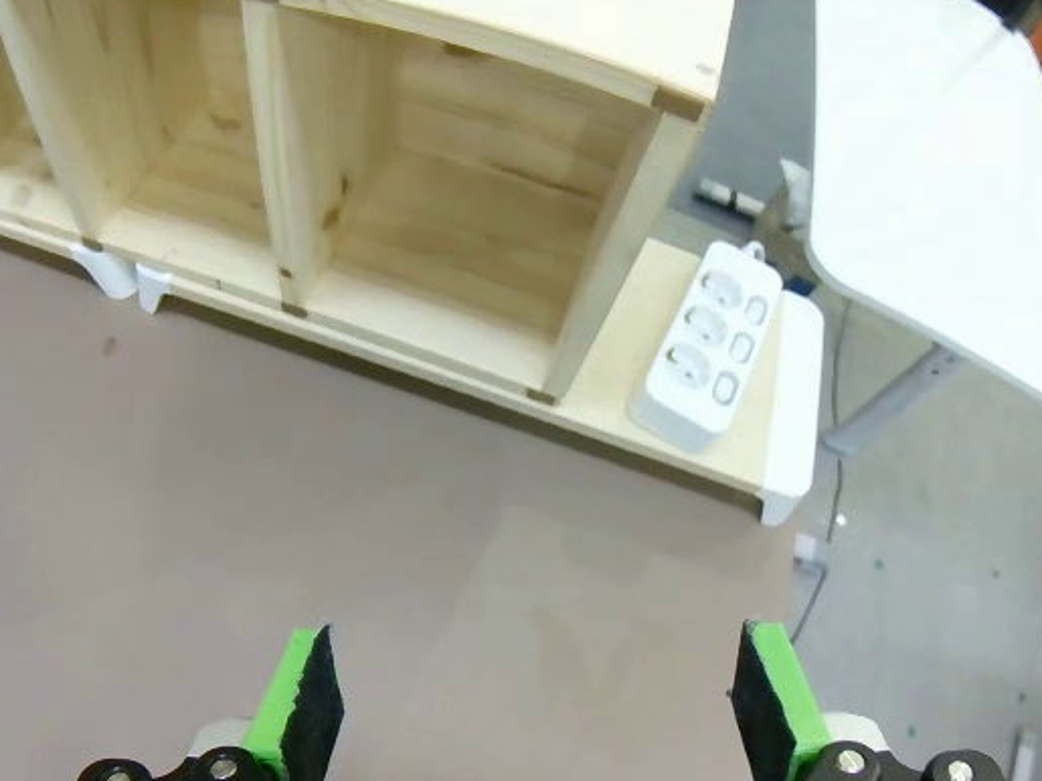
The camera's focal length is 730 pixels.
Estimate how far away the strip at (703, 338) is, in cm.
55.4
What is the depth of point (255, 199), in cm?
53.4
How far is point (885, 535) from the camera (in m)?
1.661
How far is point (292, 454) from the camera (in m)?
0.532
